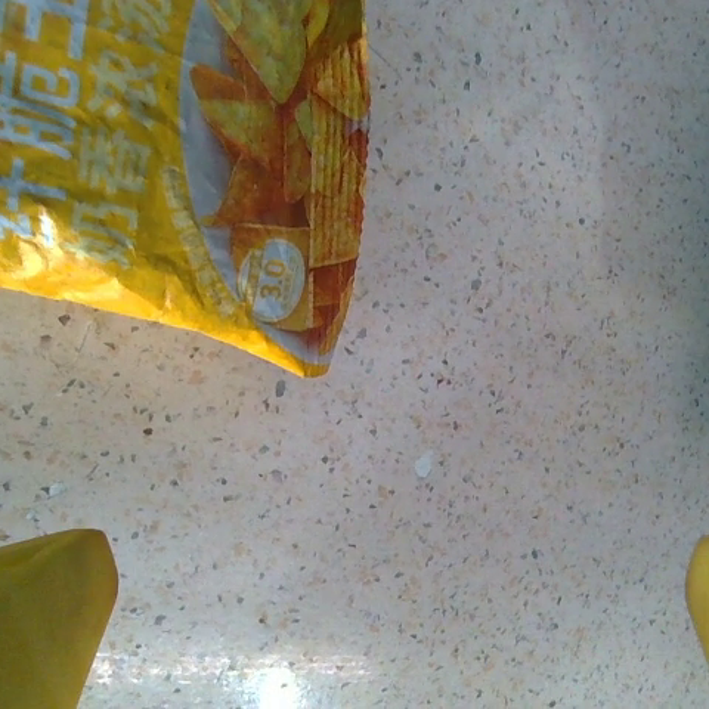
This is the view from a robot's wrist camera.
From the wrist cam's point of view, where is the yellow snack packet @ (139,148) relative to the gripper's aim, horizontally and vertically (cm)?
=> left: 5.3 cm; up: 5.7 cm
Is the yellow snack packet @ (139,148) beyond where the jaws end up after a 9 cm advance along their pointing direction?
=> no
